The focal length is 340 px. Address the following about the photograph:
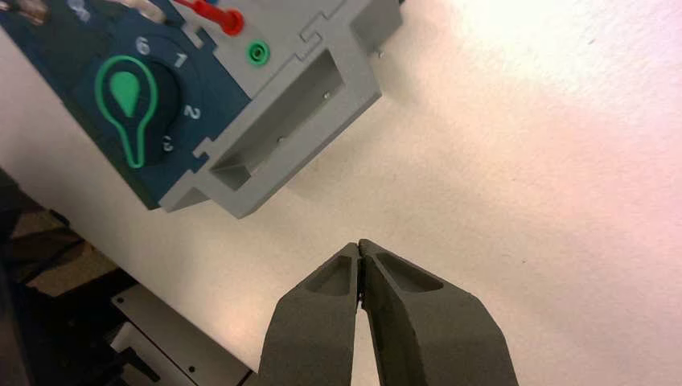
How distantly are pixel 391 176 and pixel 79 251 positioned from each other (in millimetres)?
393

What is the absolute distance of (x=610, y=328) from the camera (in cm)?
25.7

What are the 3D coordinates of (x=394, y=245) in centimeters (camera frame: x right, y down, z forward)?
(4.6, 4.6, 28.6)

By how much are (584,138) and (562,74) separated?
48 millimetres

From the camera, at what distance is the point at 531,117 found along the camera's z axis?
245mm

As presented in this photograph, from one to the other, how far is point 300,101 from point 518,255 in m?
0.201

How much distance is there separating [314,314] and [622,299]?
0.927 feet

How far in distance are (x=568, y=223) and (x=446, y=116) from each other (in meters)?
0.120

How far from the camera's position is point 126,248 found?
0.357m

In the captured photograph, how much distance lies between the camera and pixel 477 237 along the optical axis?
0.269 metres

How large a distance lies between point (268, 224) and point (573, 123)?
0.253m

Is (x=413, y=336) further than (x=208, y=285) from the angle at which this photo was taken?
No

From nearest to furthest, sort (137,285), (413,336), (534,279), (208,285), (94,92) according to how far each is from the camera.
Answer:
(413,336) < (94,92) < (534,279) < (208,285) < (137,285)

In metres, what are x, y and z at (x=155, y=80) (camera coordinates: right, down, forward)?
(-0.104, -0.062, 0.192)

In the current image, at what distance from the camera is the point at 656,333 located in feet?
0.822

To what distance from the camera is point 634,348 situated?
0.256 m

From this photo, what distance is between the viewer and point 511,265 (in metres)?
0.267

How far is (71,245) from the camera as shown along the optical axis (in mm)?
399

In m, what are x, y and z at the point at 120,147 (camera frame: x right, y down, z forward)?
(-0.147, -0.029, 0.227)

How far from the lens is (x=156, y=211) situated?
13.38 inches

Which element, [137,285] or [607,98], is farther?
[137,285]

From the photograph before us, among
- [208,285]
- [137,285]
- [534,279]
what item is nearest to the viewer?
[534,279]

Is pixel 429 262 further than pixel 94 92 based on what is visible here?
Yes
